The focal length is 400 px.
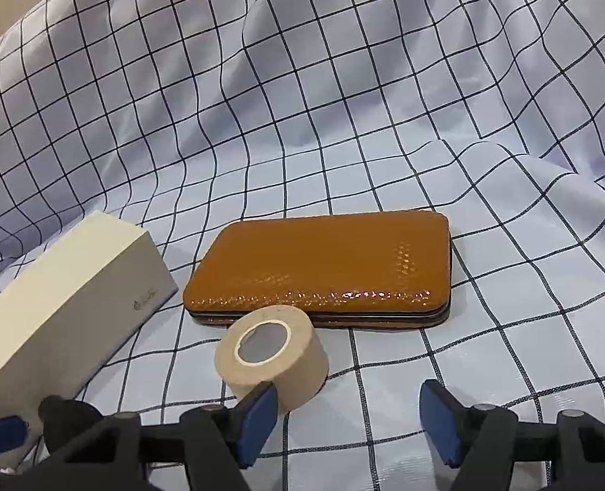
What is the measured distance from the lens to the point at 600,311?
156 millimetres

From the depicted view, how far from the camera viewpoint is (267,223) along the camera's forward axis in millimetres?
266

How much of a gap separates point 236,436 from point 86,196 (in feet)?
1.35

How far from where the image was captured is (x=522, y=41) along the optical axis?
259 mm

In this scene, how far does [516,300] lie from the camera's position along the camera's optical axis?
18.1cm

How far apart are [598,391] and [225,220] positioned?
11.25 inches

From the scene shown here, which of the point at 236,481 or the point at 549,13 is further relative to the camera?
the point at 549,13

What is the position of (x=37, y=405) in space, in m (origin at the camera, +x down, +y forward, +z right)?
(0.090, 0.194, -0.167)

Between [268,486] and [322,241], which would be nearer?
[268,486]

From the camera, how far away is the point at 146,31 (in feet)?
1.13

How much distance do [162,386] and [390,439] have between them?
132 millimetres

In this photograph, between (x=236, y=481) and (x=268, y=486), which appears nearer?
(x=236, y=481)

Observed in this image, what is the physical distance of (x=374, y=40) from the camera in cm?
32.6

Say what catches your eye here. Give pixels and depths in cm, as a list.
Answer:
- checked cloth (451, 99): 32.4 cm

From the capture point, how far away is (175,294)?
274 mm

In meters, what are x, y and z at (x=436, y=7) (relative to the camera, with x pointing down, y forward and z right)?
(-0.220, 0.306, 0.111)

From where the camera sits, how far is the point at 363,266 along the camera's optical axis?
211mm

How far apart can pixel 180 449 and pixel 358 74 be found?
0.34 metres
